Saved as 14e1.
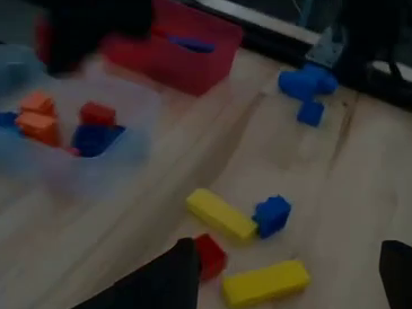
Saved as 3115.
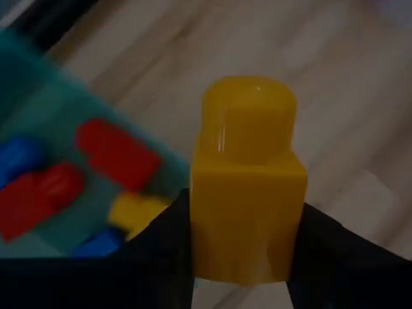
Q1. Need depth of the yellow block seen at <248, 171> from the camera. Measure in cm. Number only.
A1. 7.7

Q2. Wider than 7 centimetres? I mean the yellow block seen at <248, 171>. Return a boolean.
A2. False

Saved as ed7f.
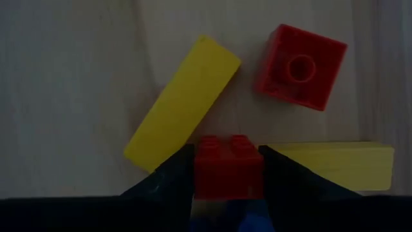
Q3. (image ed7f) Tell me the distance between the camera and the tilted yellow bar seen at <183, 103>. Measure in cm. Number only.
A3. 9.9

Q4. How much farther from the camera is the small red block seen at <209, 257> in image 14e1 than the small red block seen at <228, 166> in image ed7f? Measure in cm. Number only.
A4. 22.4

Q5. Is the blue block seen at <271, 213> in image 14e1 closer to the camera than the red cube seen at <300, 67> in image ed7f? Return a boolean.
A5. False

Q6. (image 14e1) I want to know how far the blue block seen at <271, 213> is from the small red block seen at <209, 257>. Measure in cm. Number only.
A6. 7.4

